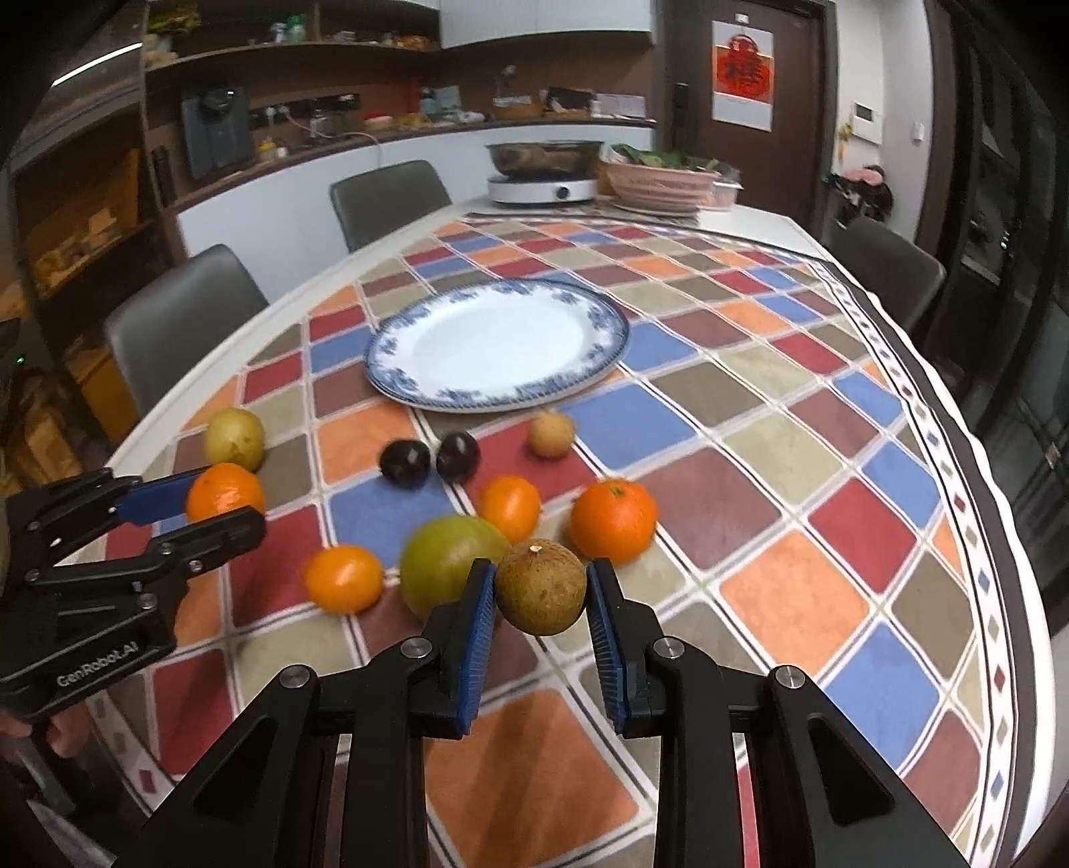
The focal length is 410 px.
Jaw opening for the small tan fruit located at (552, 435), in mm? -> I'd put it at 28 millimetres.
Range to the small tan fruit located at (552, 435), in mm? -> The depth is 223 millimetres.
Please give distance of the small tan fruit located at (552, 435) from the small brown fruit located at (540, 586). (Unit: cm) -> ~12.7 centimetres
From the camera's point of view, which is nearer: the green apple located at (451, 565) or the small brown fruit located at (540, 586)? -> Looks like the small brown fruit.
